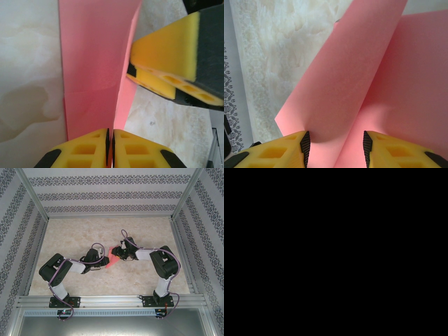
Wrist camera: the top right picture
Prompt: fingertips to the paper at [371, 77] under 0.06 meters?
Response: yes

